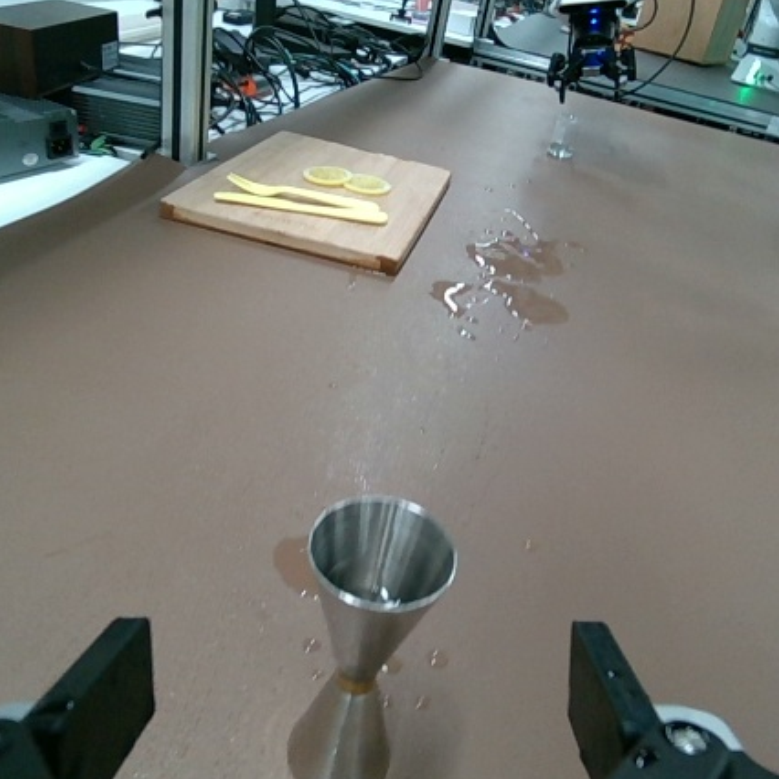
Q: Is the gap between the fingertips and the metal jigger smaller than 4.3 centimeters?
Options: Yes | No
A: No
